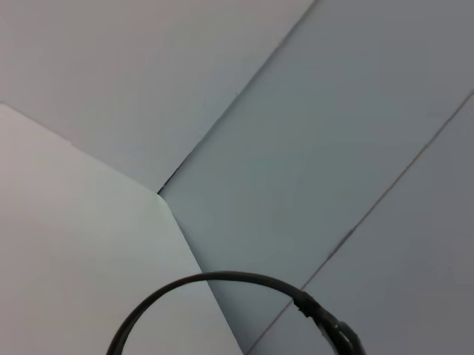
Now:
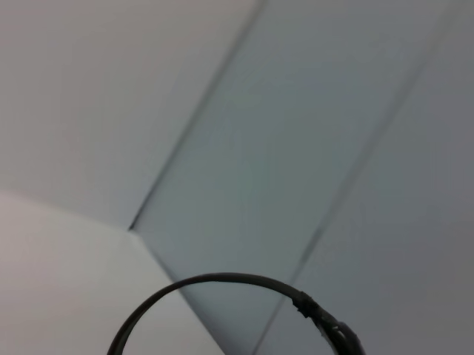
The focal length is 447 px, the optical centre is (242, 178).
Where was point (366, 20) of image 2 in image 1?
[446, 32]
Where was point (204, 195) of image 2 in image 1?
[240, 174]
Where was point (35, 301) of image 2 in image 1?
[64, 237]
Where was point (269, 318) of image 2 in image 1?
[283, 307]
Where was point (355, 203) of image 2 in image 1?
[397, 212]
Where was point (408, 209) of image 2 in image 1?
[452, 229]
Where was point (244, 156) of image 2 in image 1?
[288, 144]
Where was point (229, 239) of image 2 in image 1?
[257, 222]
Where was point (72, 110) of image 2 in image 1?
[131, 64]
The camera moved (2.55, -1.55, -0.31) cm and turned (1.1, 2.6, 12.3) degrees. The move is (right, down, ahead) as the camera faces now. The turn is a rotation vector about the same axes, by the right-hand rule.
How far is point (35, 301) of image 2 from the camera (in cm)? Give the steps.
Match in image 1: (64, 237)
Lens distortion: small
Corrected for the turn = (64, 237) rotated by (-1.1, -2.6, -12.3) degrees = (58, 287)
Shift in x = 58 - 35 = 23 px
Pixels from centre = 58 - 242 = -184 px
Depth = (focal length * move right - pixels from centre * move ahead) / shift = (447 * 2.55 - (-184) * (-0.31)) / 23 = (1139.85 - 57.04) / 23 = 1082.81 / 23 = 47.1 cm
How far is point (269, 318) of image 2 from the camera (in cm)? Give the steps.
Match in image 1: (283, 307)
Lens distortion: small
Corrected for the turn = (283, 307) rotated by (-1.1, -2.6, -12.3) degrees = (290, 306)
Shift in x = 290 - 269 = 21 px
Pixels from centre = 290 - 242 = 48 px
Depth = (focal length * move right - pixels from centre * move ahead) / shift = (447 * 2.55 - 48 * (-0.31)) / 21 = (1139.85 - (-14.88)) / 21 = 1154.73 / 21 = 55.0 cm
